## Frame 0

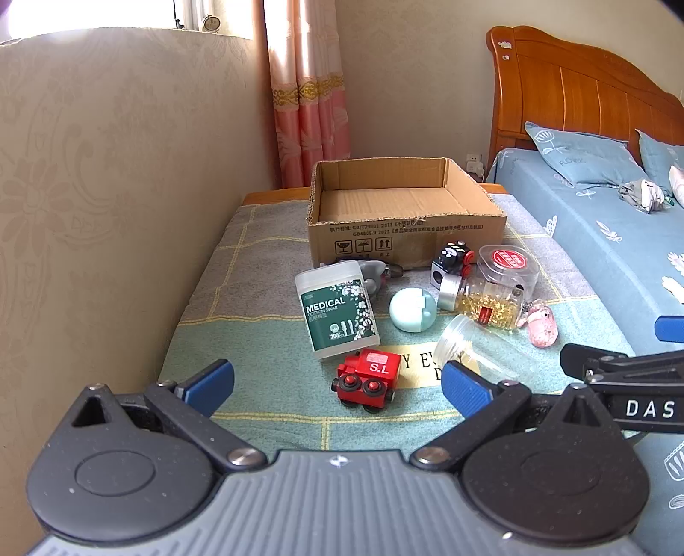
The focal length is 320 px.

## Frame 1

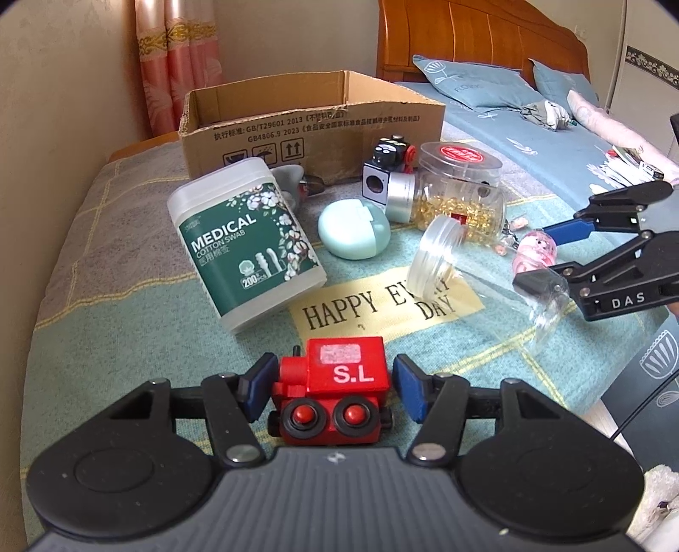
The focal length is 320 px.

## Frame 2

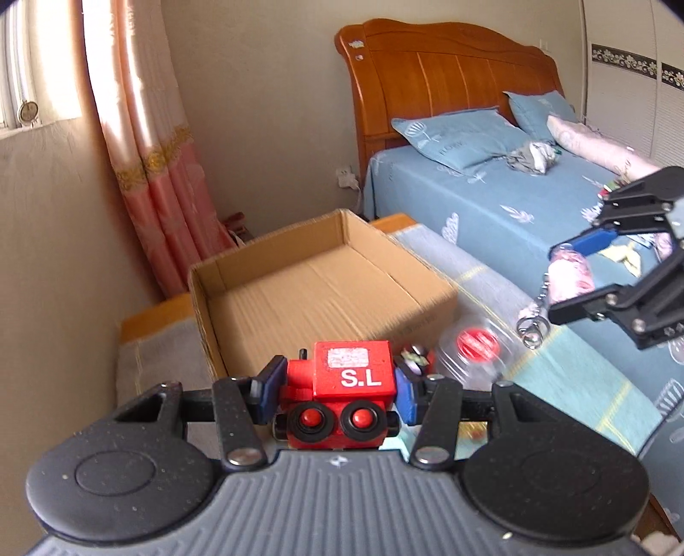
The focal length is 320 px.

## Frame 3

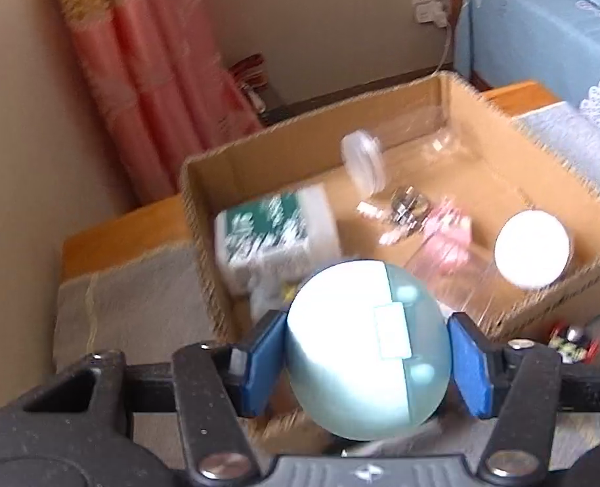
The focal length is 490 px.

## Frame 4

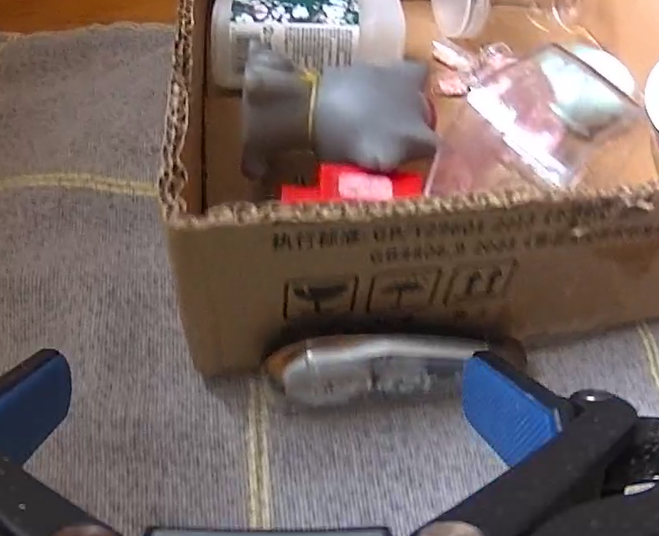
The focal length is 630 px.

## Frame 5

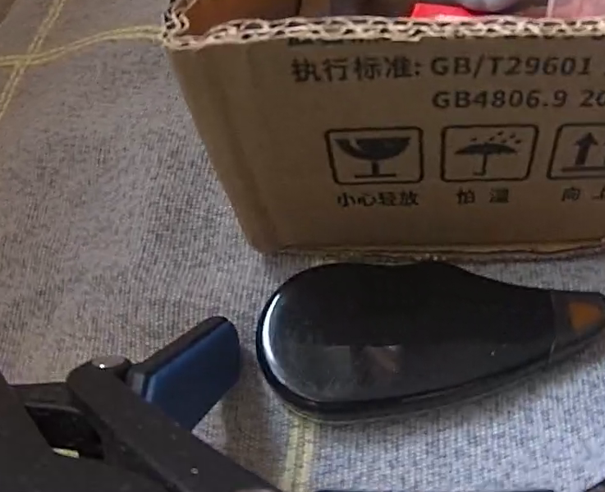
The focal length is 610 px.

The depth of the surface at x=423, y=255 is 0.161 m.
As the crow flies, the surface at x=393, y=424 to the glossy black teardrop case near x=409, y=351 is 0.020 m.
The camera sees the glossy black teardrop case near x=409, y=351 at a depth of 0.135 m.
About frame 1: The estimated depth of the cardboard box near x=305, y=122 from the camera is 0.232 m.
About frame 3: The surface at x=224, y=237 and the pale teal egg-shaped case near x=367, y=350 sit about 0.221 m from each other.
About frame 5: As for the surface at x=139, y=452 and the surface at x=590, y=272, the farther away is the surface at x=590, y=272.
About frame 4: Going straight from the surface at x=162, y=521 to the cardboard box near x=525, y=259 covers 0.131 m.
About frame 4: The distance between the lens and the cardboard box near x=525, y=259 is 0.176 m.
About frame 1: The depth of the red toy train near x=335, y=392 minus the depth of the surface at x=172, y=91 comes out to -0.445 m.
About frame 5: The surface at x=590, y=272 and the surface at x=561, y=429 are 0.045 m apart.
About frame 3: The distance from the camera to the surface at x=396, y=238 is 0.363 m.
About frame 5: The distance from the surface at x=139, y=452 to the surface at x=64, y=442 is 0.028 m.
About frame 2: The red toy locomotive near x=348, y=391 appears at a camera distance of 0.117 m.
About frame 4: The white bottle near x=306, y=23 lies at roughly 0.245 m from the camera.
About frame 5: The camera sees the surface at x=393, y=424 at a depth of 0.141 m.
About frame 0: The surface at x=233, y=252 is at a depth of 0.462 m.
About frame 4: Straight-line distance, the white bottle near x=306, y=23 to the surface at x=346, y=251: 0.129 m.
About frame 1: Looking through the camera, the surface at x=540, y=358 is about 0.163 m away.
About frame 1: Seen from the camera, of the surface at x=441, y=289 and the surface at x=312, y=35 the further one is the surface at x=312, y=35.
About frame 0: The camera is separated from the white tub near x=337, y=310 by 0.285 m.
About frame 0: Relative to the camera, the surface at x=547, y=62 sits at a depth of 0.958 m.
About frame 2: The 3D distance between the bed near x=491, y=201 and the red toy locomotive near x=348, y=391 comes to 0.915 m.
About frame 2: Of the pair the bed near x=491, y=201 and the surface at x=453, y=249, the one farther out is the bed near x=491, y=201.
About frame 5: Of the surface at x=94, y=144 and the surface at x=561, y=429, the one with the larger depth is the surface at x=94, y=144.
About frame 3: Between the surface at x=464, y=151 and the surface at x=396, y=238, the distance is 0.124 m.
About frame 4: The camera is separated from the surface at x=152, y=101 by 0.285 m.
